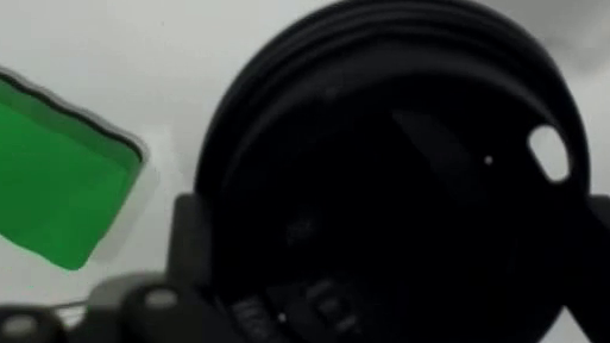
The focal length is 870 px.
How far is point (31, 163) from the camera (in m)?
0.323
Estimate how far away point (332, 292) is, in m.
0.169
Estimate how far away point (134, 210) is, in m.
0.347
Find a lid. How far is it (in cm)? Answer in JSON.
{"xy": [400, 203], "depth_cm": 16.5}
